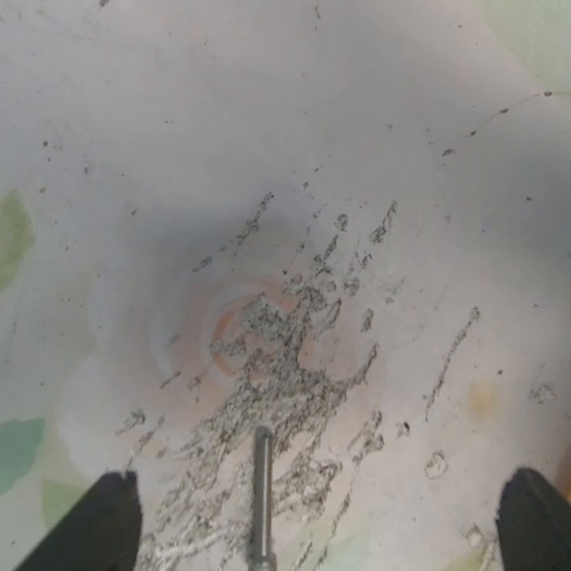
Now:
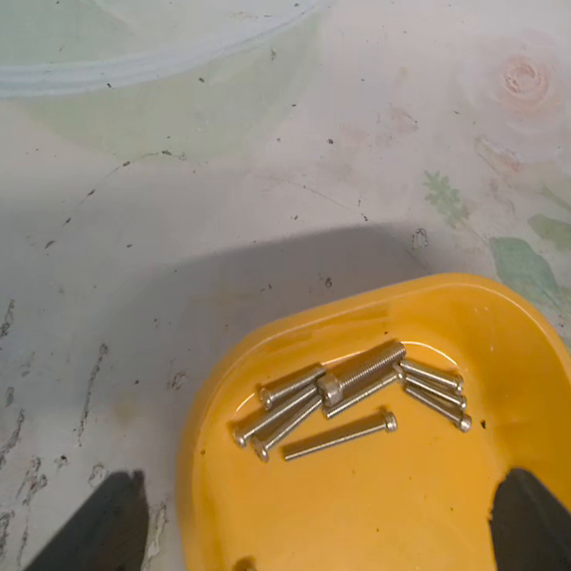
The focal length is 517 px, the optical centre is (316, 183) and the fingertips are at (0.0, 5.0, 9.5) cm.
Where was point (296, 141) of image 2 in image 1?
out of view
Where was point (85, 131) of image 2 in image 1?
[514, 29]
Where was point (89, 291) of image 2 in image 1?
[476, 232]
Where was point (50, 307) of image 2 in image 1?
[431, 231]
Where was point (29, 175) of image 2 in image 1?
[445, 54]
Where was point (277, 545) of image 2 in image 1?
out of view
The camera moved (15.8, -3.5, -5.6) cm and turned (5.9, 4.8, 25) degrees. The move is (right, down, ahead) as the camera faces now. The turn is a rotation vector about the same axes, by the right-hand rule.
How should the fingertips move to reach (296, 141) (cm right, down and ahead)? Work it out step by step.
Same point in image 1: out of view, so can't triangulate
Estimated depth ≈ 30.0 cm
Right of the camera = (x − centre x) × depth / focal length = (296 − 316) × 30.0 / 517 = -1.2 cm
Down from the camera = (y − centre y) × depth / focal length = (141 − 183) × 30.0 / 517 = -2.4 cm
From the fingertips = (right, down, depth) − fingertips = (-1.2, -2.4, 30.0) − (0.0, 5.0, 9.5) = (-1.2, -7.4, 20.5) cm
Between the fingers? no
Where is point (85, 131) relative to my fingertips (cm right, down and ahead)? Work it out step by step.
Same point in image 1: (514, 29)
Lens distortion: small
With the camera's turn undone = (514, 29) rotated by (-5.9, -4.8, -25) degrees = (395, 31)
Parallax in x = 395 − 85 = 310 px
Pixels from centre = 395 − 316 = 79 px
Depth = (focal length × move right − pixels from centre × move ahead) / parallax = (517 × 15.8 − 79 × (-5.6)) / 310 = (8168.6 − (-442.4)) / 310 = 8611 / 310 = 27.8 cm
Right of the camera = (x − centre x) × depth / focal length = (85 − 316) × 27.8 / 517 = -12.4 cm
Down from the camera = (y − centre y) × depth / focal length = (131 − 183) × 27.8 / 517 = -2.8 cm
From the fingertips = (right, down, depth) − fingertips = (-12.4, -2.8, 27.8) − (0.0, 5.0, 9.5) = (-12.4, -7.8, 18.3) cm
Between the fingers? no
